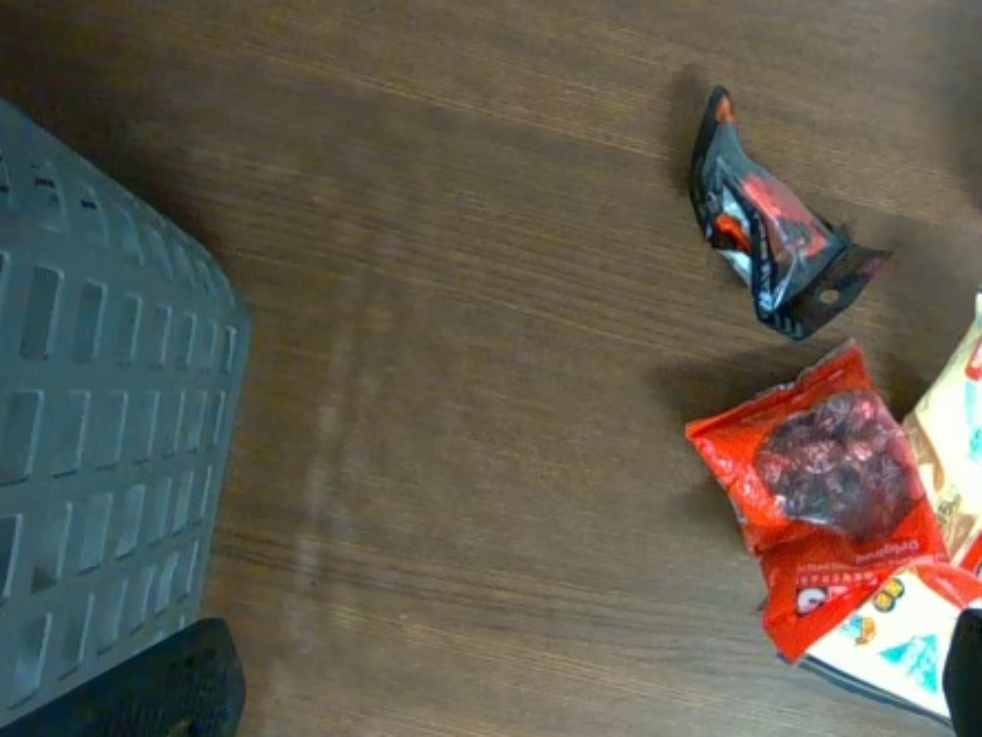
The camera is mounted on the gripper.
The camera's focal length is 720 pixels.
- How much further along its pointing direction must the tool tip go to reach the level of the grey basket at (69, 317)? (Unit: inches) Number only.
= 5.3
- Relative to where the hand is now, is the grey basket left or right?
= left
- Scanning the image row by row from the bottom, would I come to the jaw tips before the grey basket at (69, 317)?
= yes
